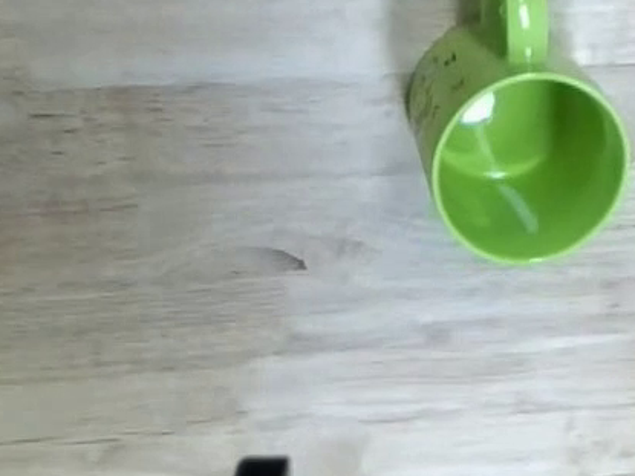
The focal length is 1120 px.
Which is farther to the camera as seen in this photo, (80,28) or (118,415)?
(118,415)

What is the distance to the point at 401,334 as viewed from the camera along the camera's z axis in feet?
2.016

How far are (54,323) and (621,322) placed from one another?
1.015ft

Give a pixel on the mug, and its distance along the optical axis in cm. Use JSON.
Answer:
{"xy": [528, 170], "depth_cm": 56.2}

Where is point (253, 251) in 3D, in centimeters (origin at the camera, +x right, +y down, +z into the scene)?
(-3.3, 0.8, 59.1)

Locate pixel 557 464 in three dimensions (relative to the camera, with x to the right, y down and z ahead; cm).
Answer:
(14.4, 13.6, 65.6)

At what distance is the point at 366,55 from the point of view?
1.803 ft

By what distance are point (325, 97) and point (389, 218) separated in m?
0.072

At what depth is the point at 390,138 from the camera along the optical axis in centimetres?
56.7

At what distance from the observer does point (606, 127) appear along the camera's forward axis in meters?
0.487

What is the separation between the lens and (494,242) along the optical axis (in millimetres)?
499

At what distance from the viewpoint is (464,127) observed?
558mm

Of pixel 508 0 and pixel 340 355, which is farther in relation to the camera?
pixel 340 355

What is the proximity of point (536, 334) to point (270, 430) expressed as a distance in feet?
0.529

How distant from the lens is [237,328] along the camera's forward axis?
60.9cm

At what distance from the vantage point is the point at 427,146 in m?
0.486

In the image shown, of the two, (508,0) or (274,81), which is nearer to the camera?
(508,0)

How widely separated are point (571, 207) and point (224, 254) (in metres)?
0.184
